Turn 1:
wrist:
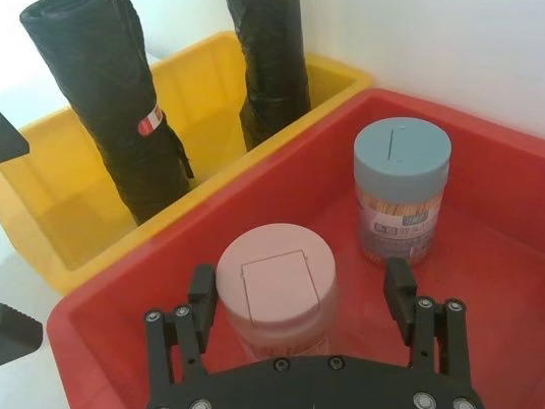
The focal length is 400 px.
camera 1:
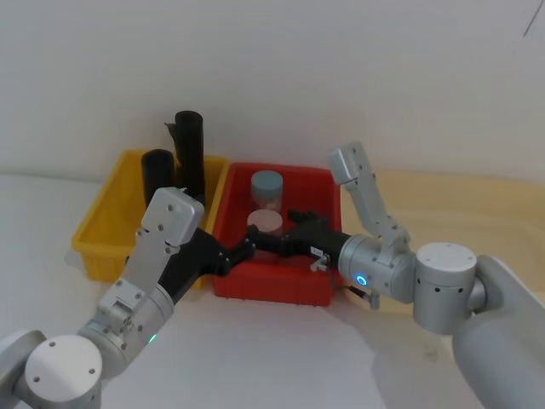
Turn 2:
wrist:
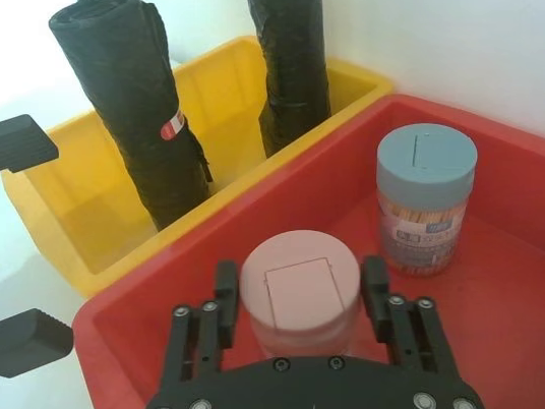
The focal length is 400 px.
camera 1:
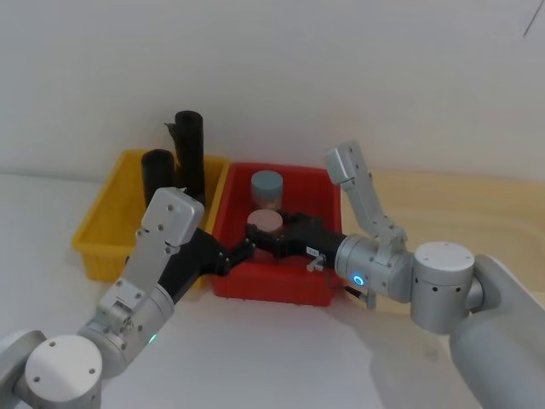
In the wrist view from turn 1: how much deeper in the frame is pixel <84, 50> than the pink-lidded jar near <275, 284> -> approximately 1.4 inches
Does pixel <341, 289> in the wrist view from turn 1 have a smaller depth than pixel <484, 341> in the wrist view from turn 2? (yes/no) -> no
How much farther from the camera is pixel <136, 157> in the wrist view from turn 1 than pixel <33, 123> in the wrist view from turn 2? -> 4.0 inches
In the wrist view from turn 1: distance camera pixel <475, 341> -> approximately 8.3 inches
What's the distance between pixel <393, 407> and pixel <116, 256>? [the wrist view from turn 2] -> approximately 9.8 inches
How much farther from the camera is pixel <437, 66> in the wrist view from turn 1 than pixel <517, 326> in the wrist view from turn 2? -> 1.7 inches
